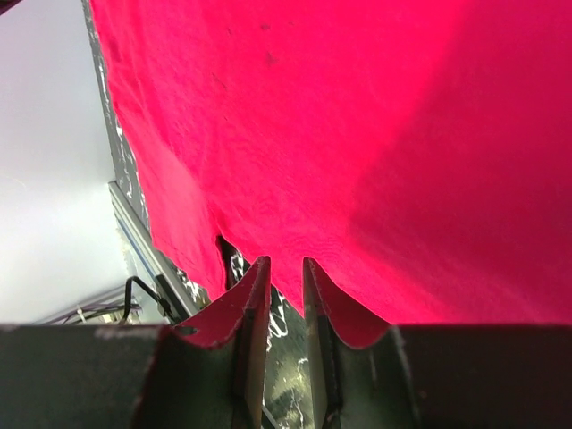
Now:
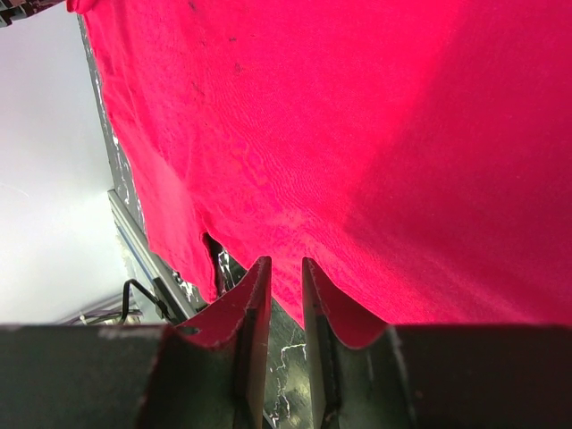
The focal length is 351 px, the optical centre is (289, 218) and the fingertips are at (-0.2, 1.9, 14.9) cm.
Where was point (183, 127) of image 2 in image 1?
[198, 122]
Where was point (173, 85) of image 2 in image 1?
[190, 75]
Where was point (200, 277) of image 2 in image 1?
[209, 279]
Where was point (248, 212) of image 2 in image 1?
[270, 216]
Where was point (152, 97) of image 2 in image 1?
[164, 88]
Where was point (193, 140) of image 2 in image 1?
[210, 136]
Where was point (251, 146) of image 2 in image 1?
[279, 146]
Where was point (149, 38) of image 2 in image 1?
[163, 23]
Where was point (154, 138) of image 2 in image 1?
[164, 131]
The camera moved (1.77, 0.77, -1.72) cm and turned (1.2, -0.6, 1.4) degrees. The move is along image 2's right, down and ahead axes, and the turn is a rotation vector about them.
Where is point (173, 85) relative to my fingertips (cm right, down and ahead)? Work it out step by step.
Same point in image 1: (190, 75)
Lens distortion: small
Corrected for the turn = (190, 75) rotated by (-1.2, 0.6, -1.4) degrees = (191, 86)
Disparity in x = 191 - 173 = 18 px
Pixels from centre = 191 - 289 = -98 px
Depth = (focal length × move right - pixels from centre × move ahead) / disparity = (351 × 1.77 - (-98) × (-1.72)) / 18 = (621.27 - 168.56) / 18 = 452.71 / 18 = 25.2 cm
Right of the camera = (x - centre x) × depth / focal length = (173 - 289) × 25.2 / 351 = -8.3 cm
Down from the camera = (y - centre y) × depth / focal length = (85 - 218) × 25.2 / 351 = -9.5 cm
From the fingertips = (right, down, depth) - fingertips = (-8.3, -9.5, 25.2) - (-0.2, 1.9, 14.9) = (-8.1, -11.4, 10.3) cm
Between the fingers? no
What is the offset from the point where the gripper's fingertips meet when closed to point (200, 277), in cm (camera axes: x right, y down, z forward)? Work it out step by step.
Same point in image 1: (209, 279)
Lens distortion: small
Corrected for the turn = (209, 279) rotated by (-1.2, 0.6, -1.4) degrees = (214, 288)
Disparity in x = 214 - 200 = 14 px
Pixels from centre = 214 - 289 = -75 px
Depth = (focal length × move right - pixels from centre × move ahead) / disparity = (351 × 1.77 - (-75) × (-1.72)) / 14 = (621.27 - 129) / 14 = 492.27 / 14 = 35.2 cm
Right of the camera = (x - centre x) × depth / focal length = (200 - 289) × 35.2 / 351 = -8.9 cm
Down from the camera = (y - centre y) × depth / focal length = (277 - 218) × 35.2 / 351 = 5.9 cm
From the fingertips = (right, down, depth) - fingertips = (-8.9, 5.9, 35.2) - (-0.2, 1.9, 14.9) = (-8.7, 4.0, 20.3) cm
Between the fingers? no
